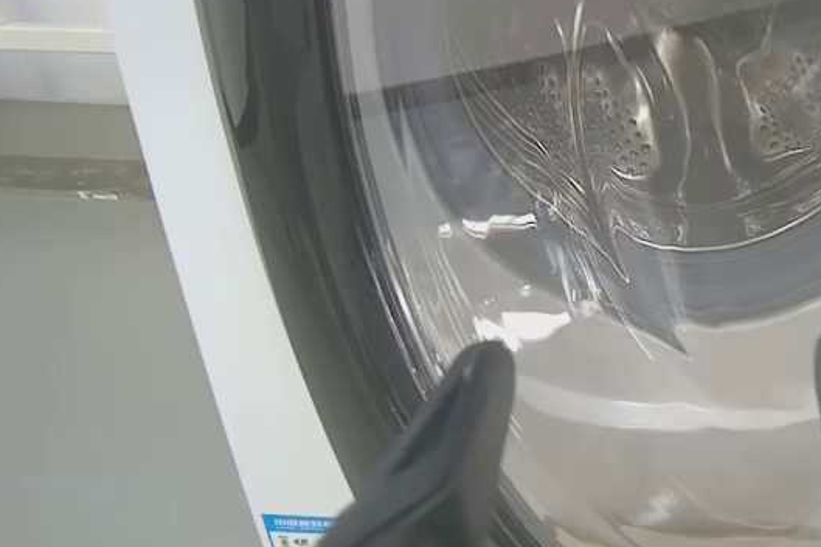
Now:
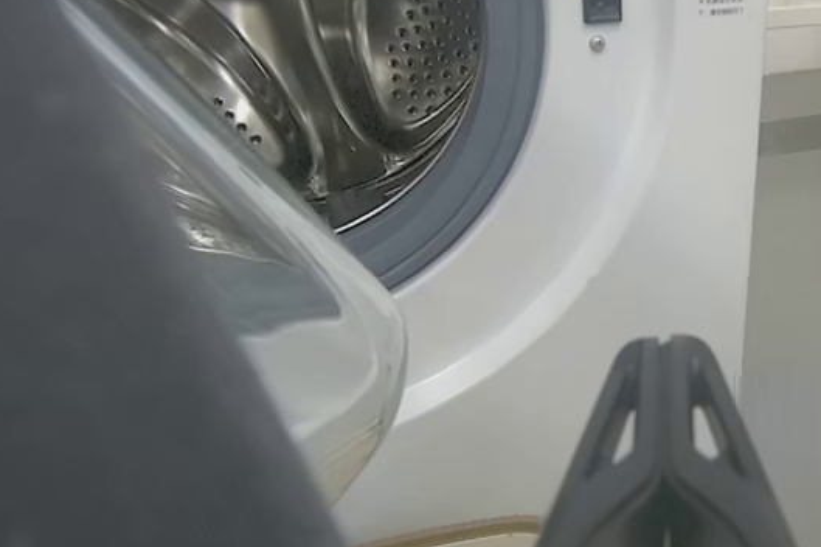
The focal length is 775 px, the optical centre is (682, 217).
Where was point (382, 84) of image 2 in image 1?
[758, 114]
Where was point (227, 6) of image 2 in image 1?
[651, 27]
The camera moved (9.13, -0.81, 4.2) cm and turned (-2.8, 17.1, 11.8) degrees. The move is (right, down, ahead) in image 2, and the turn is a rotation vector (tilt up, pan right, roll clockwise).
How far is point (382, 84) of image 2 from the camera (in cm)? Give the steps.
Same point in image 1: (758, 114)
Lens distortion: small
With the camera's turn undone = (758, 114) rotated by (2.8, -17.1, -11.8) degrees = (498, 83)
Shift in x = 498 - 382 = 116 px
Pixels from centre = 498 - 682 = -184 px
Depth = (focal length × move right - pixels from centre × move ahead) / shift = (775 × 9.13 - (-184) × 4.2) / 116 = (7075.75 - (-772.8)) / 116 = 7848.55 / 116 = 67.7 cm
